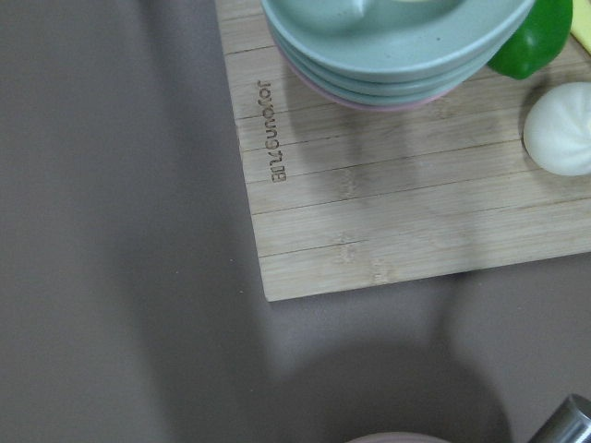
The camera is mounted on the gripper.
What's the depth of the wooden board at (389, 213) in this frame, in centimetres?
30.1 cm

How far away from the viewer does pixel (152, 309) sit, in centimetres?
32.7 cm

How far is pixel (81, 423) from me, looking through this camera, in centimetres?
33.4 cm

Depth to pixel (115, 157), please. (in centimetres)
31.9 cm

Looking at this photo, what's the depth of pixel (43, 146), in centimetres?
31.9 cm

From pixel (152, 309), how far is the wooden board at (389, 213), in centimetres?
19.2 cm

For this image, determine the depth of pixel (11, 315). (in centimetres)
32.9 cm

